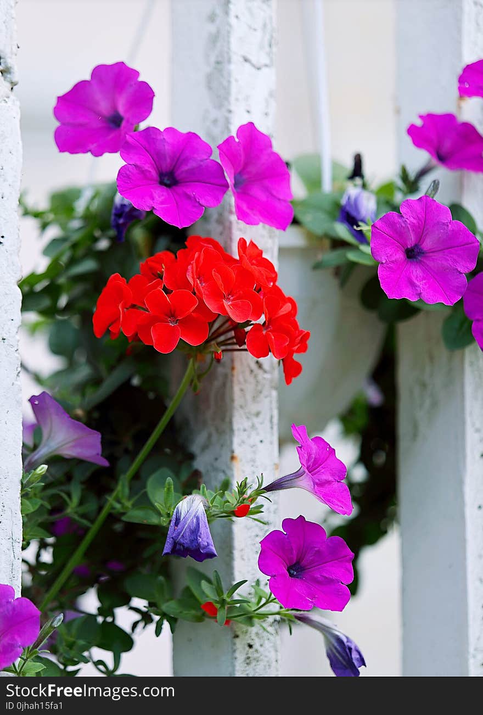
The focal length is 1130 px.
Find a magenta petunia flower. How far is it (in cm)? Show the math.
Location: (170, 175)
Opposite edges: (121, 149), (222, 199)
Size in pixels = sqrt((222 - 121)**2 + (199 - 149)**2) = 113 px
Physical size ~ 6.4 cm
Depth = focal length * physical size / size in pixels = 1130 * 6.4 / 113 = 64.0 cm
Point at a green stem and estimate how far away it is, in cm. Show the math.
Location: (115, 492)
Opposite edges: (42, 610), (192, 361)
Size in pixels = sqrt((192 - 42)**2 + (610 - 361)**2) = 291 px
Physical size ~ 17.4 cm
Depth = focal length * physical size / size in pixels = 1130 * 17.4 / 291 = 67.6 cm
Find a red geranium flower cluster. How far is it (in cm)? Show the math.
Location: (204, 305)
Opposite edges: (104, 291), (294, 315)
Size in pixels = sqrt((294 - 104)**2 + (315 - 291)**2) = 192 px
Physical size ~ 10.7 cm
Depth = focal length * physical size / size in pixels = 1130 * 10.7 / 192 = 63.0 cm
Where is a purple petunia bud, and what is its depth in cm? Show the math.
Location: (337, 648)
Opposite edges: (302, 613), (359, 675)
Size in pixels = sqrt((359 - 302)**2 + (675 - 613)**2) = 84 px
Physical size ~ 4.8 cm
Depth = focal length * physical size / size in pixels = 1130 * 4.8 / 84 = 64.6 cm
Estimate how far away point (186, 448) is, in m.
0.732
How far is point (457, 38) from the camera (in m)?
0.765
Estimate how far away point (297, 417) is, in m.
0.819
